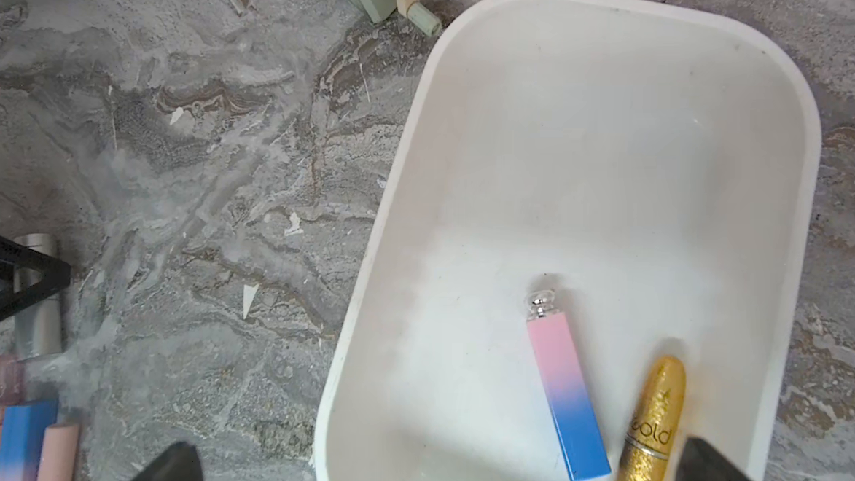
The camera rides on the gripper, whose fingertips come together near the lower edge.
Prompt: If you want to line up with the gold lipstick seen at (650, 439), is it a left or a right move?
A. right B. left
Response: A.

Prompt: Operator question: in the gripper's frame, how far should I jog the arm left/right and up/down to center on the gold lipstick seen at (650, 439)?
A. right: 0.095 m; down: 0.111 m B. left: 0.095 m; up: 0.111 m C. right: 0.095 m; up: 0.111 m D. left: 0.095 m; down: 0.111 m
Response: A.

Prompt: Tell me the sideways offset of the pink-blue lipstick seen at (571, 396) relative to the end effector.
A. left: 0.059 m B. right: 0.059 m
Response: B.

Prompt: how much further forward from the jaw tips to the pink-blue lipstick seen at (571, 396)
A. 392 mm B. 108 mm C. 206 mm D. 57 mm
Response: B.

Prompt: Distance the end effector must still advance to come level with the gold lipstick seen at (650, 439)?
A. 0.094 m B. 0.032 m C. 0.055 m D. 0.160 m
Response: A.

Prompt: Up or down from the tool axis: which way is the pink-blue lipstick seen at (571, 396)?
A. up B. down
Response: B.

